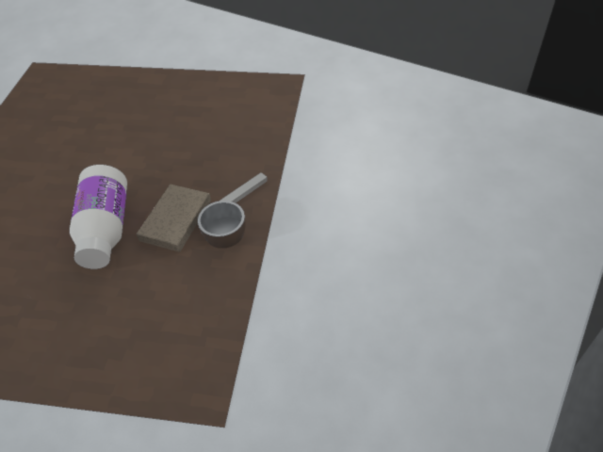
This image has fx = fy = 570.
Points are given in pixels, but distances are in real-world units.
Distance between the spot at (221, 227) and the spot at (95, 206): 117 millimetres
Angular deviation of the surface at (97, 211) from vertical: 70°
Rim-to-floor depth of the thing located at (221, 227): 19 millimetres
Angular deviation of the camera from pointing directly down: 40°
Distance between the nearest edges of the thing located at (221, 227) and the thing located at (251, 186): 5 millimetres
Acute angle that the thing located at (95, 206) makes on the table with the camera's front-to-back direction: 4°
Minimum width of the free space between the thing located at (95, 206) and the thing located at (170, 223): 13 millimetres
